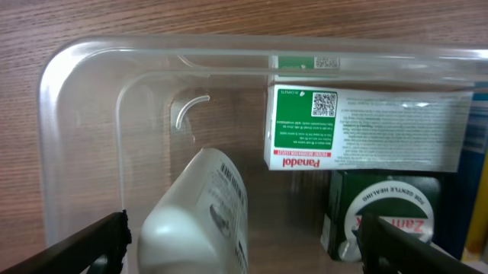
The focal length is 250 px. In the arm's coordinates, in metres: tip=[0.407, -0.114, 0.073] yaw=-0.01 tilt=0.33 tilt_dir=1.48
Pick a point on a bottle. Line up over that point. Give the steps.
Bottle: pixel (194, 231)
Spot straight below the gripper: (240, 169)
Error right in the image ~ -0.016 m
Error up in the image ~ 0.004 m
Image right, in the arm's axes = (cos(yaw), sin(yaw)) = (cos(-0.01), sin(-0.01)) = (1.000, -0.010)
Image up, in the arm's axes = (-sin(yaw), cos(yaw)) = (0.010, 1.000)
Move = error right * image right + error up * image up = -0.016 * (1.000, -0.010) + 0.004 * (0.010, 1.000) = (-0.016, 0.004) m
New position = tip + move = (0.407, -0.114) + (-0.016, 0.004) = (0.391, -0.110) m
Length of the move = sqrt((-0.016)**2 + 0.004**2) = 0.016 m
Already lined up (within 0.02 m)? 0.016 < 0.02, so yes
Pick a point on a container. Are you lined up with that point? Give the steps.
Container: pixel (149, 98)
Spot straight below the gripper: (240, 169)
Error right in the image ~ -0.062 m
Error up in the image ~ 0.049 m
Image right, in the arm's axes = (cos(yaw), sin(yaw)) = (cos(-0.01), sin(-0.01)) = (1.000, -0.010)
Image up, in the arm's axes = (-sin(yaw), cos(yaw)) = (0.010, 1.000)
Move = error right * image right + error up * image up = -0.062 * (1.000, -0.010) + 0.049 * (0.010, 1.000) = (-0.062, 0.050) m
New position = tip + move = (0.407, -0.114) + (-0.062, 0.050) = (0.345, -0.064) m
Length of the move = sqrt((-0.062)**2 + 0.050**2) = 0.080 m
Lined up (within 0.02 m)? 0.080 >= 0.02, so no
